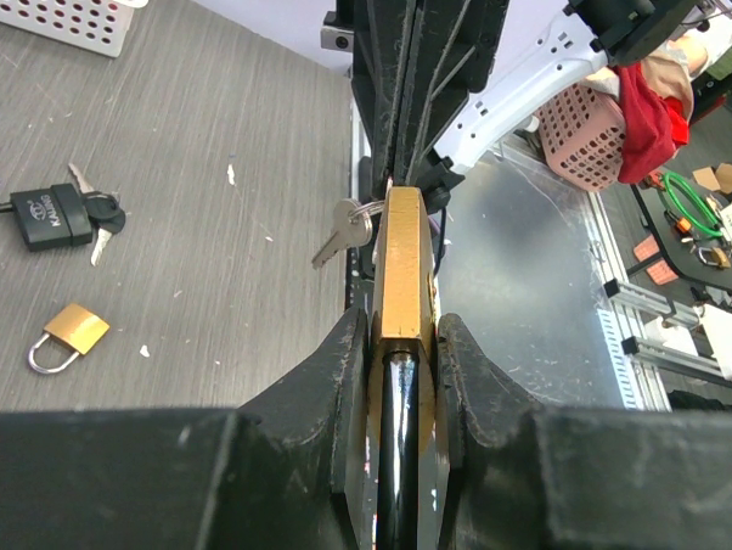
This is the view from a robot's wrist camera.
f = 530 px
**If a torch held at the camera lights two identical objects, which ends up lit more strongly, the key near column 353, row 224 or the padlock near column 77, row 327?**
The key

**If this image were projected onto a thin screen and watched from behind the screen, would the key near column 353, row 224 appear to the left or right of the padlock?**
Left

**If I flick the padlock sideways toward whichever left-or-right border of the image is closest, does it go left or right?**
Left

